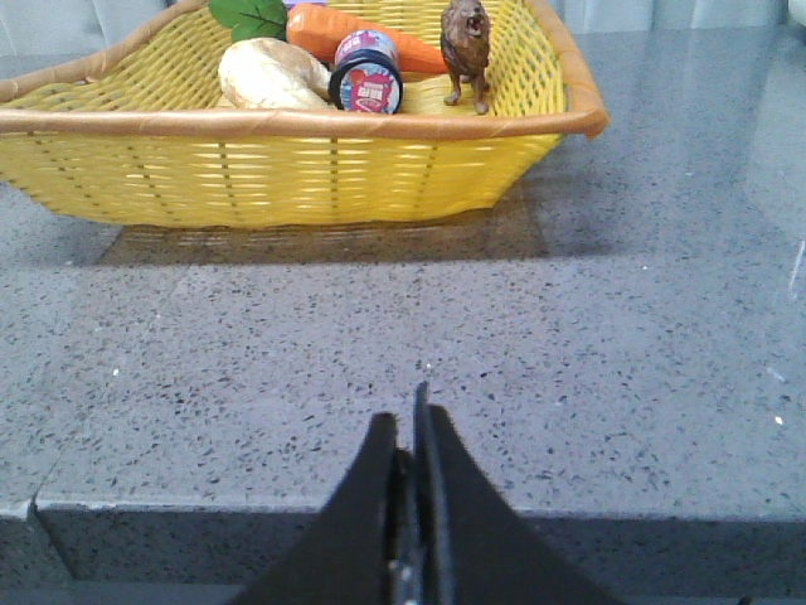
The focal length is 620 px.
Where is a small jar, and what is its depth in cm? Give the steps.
Pixel: (365, 81)
Opposite edges: (333, 69), (398, 72)
Apparent size = sqrt((398 - 333)**2 + (72 - 69)**2) = 65 px
Actual size ~ 4.2 cm
Distance from the camera = focal length * actual size / apparent size = 620 * 4.2 / 65 = 40.1 cm
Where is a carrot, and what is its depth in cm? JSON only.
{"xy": [317, 28], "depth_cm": 46.8}
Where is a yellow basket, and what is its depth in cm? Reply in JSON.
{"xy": [116, 135], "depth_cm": 24.9}
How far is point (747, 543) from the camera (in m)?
0.176
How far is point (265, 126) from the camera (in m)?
0.242
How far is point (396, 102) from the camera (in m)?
0.422
